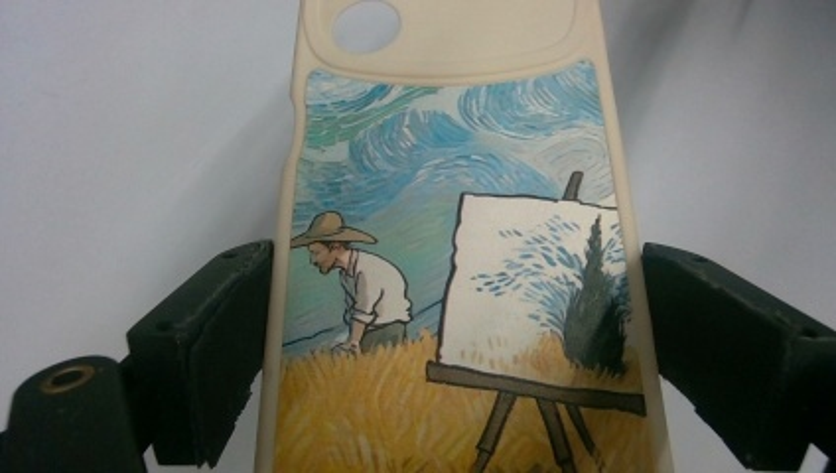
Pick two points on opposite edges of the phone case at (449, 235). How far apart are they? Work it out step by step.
Actual span ≈ 6.9 cm
Edges: (277, 235), (633, 235)
Apparent span = 633 − 277 = 356 px
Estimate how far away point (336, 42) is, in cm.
9.9
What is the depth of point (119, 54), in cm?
21.2
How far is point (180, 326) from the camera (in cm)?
6.0
